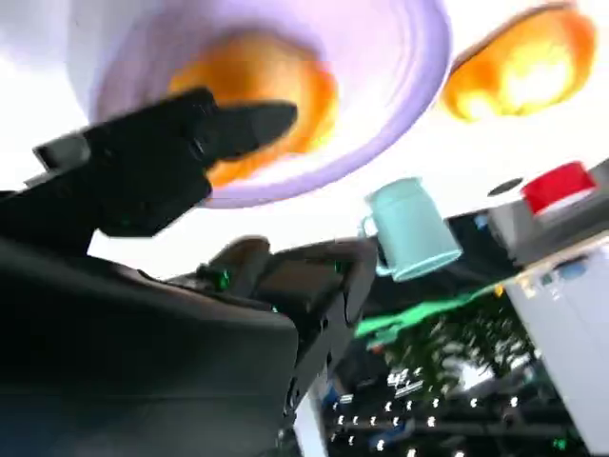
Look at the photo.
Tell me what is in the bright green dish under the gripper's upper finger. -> The dish under the upper finger is light purple, not bright green, and it holds an orange-yellow item.
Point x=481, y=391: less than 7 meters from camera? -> Yes.
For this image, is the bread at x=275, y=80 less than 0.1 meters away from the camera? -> No.
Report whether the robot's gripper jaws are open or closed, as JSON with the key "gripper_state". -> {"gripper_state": "open"}
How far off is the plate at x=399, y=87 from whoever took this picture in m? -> Roughly 0.243 meters.
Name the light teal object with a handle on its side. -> It is a mug.
